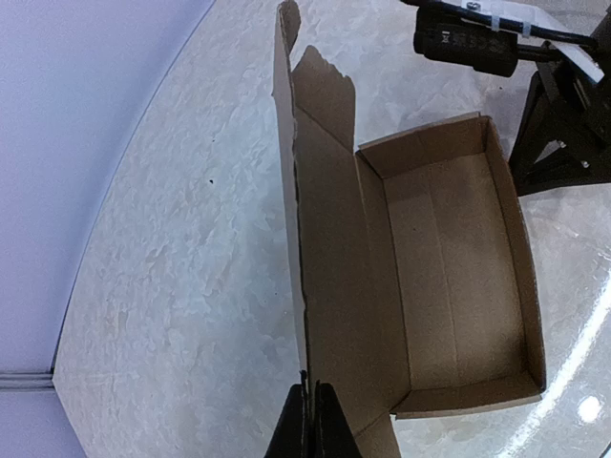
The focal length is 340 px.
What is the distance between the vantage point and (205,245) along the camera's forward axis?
1.175 ft

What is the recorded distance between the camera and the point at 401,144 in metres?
0.226

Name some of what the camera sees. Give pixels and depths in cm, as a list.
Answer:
- lid panel (329, 258): 13.9 cm

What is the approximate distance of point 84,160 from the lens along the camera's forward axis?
48.3 centimetres

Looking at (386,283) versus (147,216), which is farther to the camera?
(147,216)

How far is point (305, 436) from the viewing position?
0.225 ft

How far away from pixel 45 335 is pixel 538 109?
0.828 m

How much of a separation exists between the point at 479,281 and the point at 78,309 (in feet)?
2.007

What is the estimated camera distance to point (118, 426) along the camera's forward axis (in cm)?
39.3

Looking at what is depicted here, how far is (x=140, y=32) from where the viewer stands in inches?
17.68

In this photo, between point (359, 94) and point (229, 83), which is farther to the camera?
point (229, 83)

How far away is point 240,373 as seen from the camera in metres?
0.305

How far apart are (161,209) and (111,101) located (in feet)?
0.793

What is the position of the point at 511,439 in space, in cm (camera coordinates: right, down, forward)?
(14.8, 15.2, 17.9)

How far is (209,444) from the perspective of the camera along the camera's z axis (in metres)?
0.306

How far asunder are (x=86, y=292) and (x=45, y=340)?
216mm

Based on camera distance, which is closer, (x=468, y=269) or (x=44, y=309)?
(x=468, y=269)

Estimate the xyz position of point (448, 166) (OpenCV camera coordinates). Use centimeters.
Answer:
(10.9, -4.9, 24.2)
